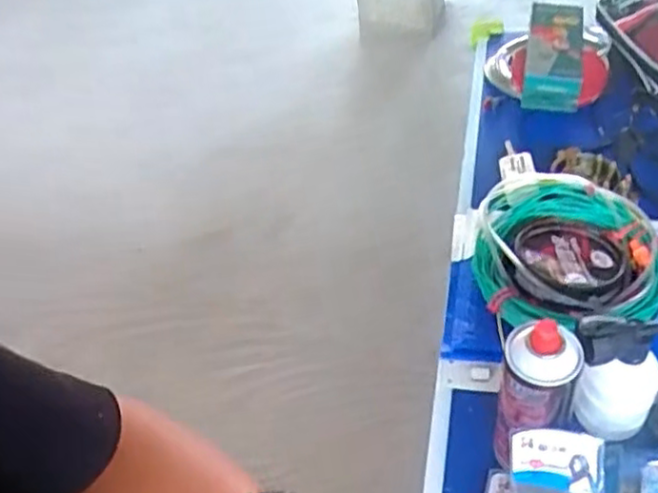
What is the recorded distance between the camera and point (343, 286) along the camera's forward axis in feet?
6.203

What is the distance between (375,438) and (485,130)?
82.4 centimetres

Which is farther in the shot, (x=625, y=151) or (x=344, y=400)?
(x=344, y=400)

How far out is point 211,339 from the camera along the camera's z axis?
5.937 ft

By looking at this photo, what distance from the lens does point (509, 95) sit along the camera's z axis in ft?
3.552

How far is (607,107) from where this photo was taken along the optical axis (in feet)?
3.334

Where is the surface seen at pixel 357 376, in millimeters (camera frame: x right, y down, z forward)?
(69, 314, 1677)

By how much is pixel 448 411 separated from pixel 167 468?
0.455 meters

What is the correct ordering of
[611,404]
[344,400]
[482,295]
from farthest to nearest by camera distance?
1. [344,400]
2. [482,295]
3. [611,404]

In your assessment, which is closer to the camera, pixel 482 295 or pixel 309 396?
pixel 482 295

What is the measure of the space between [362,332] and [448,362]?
0.984 meters

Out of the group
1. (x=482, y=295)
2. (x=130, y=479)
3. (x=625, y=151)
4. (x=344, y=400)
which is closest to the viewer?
(x=130, y=479)

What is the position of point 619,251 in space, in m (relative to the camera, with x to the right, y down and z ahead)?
(0.334, 0.006, 0.783)

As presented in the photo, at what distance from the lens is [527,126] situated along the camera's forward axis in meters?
1.052

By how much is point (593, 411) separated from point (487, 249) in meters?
0.224

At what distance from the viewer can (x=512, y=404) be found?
1.927 ft

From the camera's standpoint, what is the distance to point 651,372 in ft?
2.048

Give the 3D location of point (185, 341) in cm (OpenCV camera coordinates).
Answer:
(-36.3, 24.0, 178.2)

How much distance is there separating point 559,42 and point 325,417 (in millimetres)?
1004

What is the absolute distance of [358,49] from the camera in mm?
2440

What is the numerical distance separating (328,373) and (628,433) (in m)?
1.093

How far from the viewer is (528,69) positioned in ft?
3.446

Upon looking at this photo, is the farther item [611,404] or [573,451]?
[611,404]
